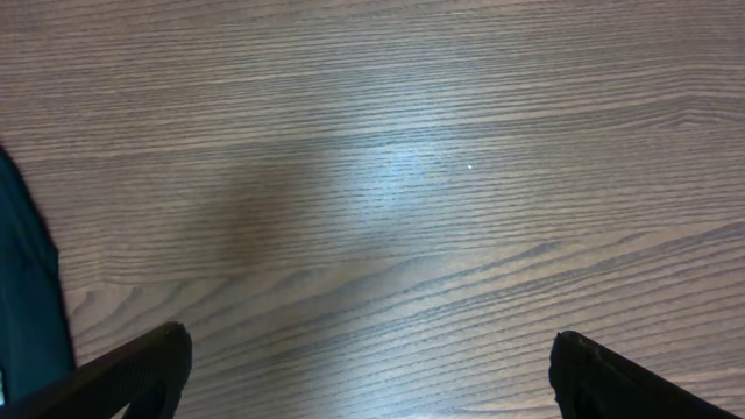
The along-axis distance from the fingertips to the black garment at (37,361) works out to 11cm.
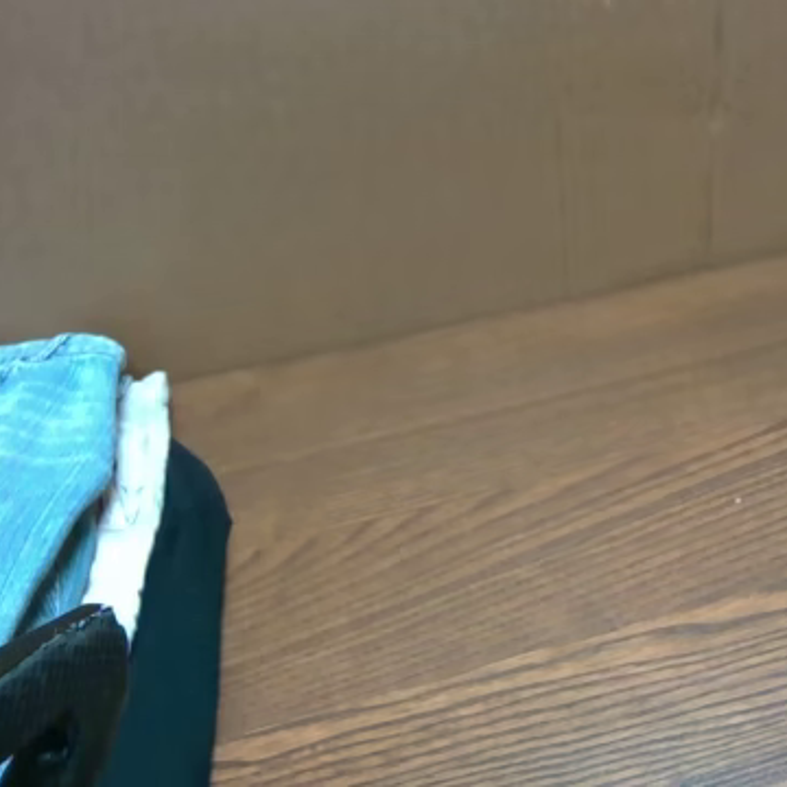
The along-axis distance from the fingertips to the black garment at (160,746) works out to 12cm.
